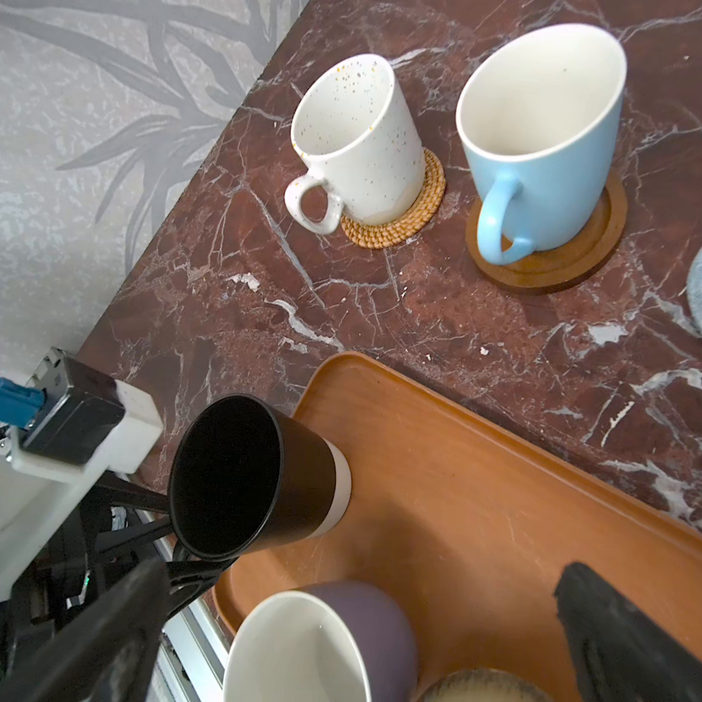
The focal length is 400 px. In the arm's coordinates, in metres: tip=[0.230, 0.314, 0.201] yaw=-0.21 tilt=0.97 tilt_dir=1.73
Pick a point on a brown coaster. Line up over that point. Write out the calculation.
Brown coaster: at (556, 269)
Where the gripper would land: (492, 553)
Error right in the image ≈ 0.069 m
Error up in the image ≈ 0.171 m
Image right, in the arm's axes = (cos(yaw), sin(yaw)) = (cos(-0.21), sin(-0.21)) = (0.978, -0.208)
Image up, in the arm's axes = (-sin(yaw), cos(yaw)) = (0.208, 0.978)
Move = error right × image right + error up × image up = 0.069 × (0.978, -0.208) + 0.171 × (0.208, 0.978) = (0.103, 0.153) m
Goal = tip + move = (0.230, 0.314) + (0.103, 0.153) = (0.333, 0.467) m
Distance to move = √(0.103² + 0.153²) = 0.184 m
Already lined up (within 0.02 m)? 0.184 ≥ 0.02, so no
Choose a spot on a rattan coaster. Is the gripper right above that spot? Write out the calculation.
Rattan coaster: at (385, 235)
Where the gripper would land: (492, 553)
Error right in the image ≈ -0.061 m
Error up in the image ≈ 0.249 m
Image right, in the arm's axes = (cos(yaw), sin(yaw)) = (cos(-0.21), sin(-0.21)) = (0.978, -0.208)
Image up, in the arm's axes = (-sin(yaw), cos(yaw)) = (0.208, 0.978)
Move = error right × image right + error up × image up = -0.061 × (0.978, -0.208) + 0.249 × (0.208, 0.978) = (-0.008, 0.256) m
Goal = tip + move = (0.230, 0.314) + (-0.008, 0.256) = (0.222, 0.570) m
Distance to move = √((-0.008)² + 0.256²) = 0.256 m
Lined up (within 0.02 m)? 0.256 ≥ 0.02, so no
